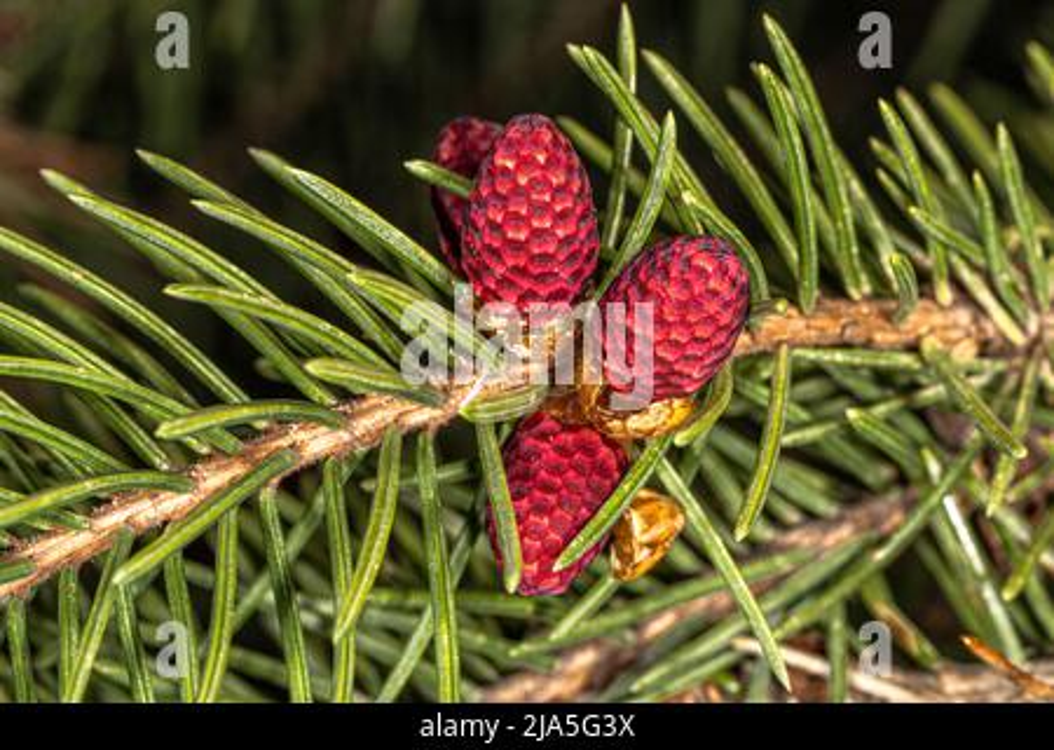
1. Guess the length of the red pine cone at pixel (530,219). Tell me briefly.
Estimated 1.4 centimeters.
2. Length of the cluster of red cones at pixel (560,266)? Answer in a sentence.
It's 3.2 centimeters long.
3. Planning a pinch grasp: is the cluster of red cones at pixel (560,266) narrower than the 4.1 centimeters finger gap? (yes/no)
yes
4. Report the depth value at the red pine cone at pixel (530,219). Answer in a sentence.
That's 15.8 centimeters.
